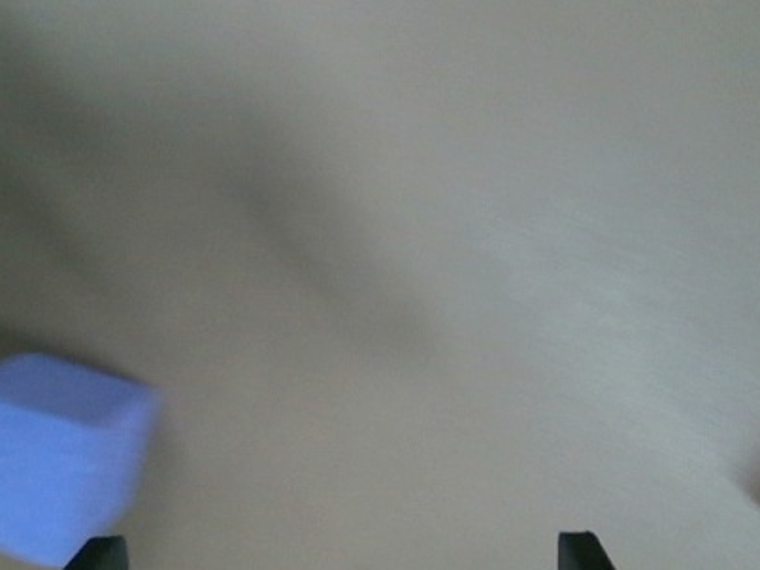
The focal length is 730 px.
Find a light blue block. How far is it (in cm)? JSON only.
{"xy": [38, 442], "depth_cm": 27.0}
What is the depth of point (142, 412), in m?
0.32
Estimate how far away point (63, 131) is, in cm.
31.3
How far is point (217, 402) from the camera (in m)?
0.33
